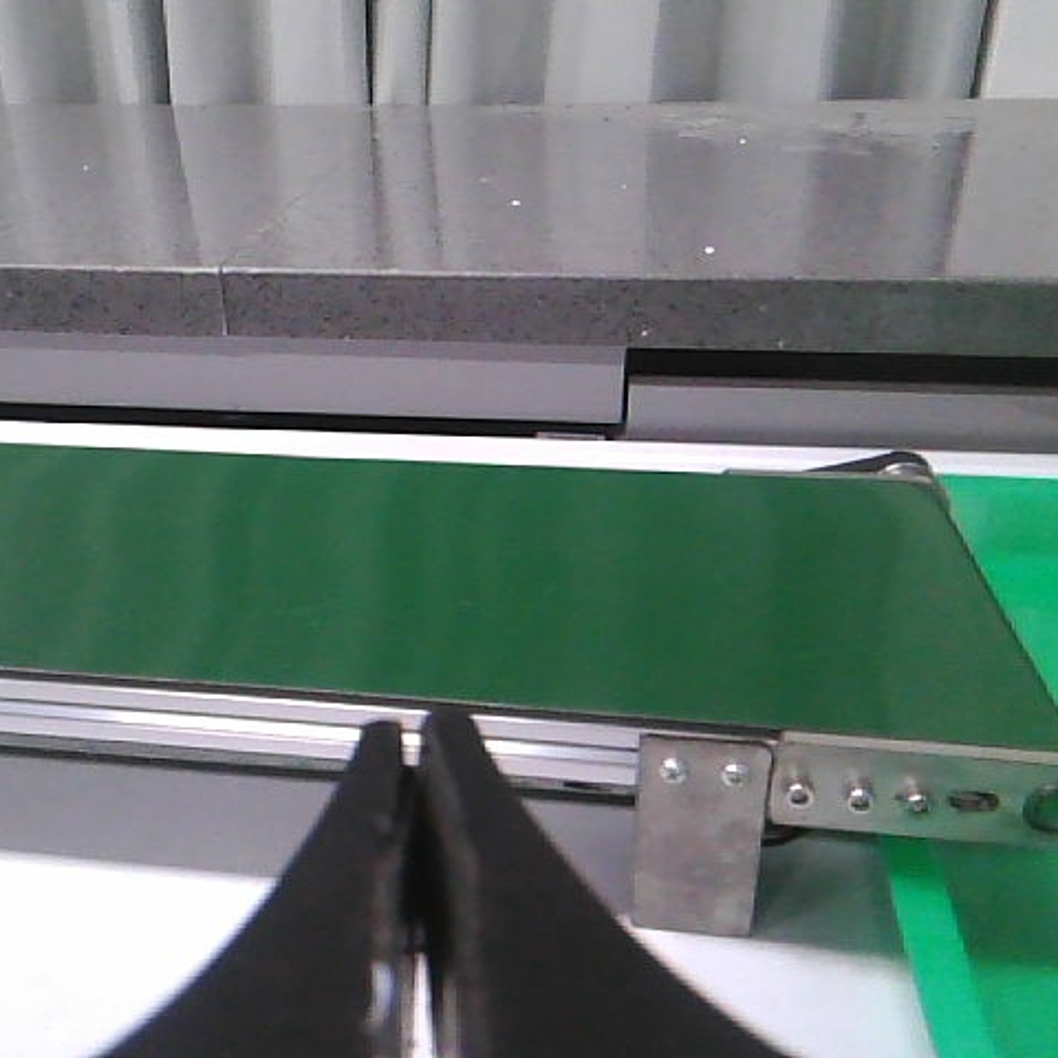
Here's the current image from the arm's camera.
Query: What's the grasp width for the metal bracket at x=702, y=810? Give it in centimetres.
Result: 3.3
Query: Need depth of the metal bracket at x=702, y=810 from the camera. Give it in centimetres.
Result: 29.5
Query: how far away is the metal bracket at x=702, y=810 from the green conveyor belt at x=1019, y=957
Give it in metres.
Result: 0.100
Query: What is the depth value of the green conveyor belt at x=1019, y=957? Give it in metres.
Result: 0.303
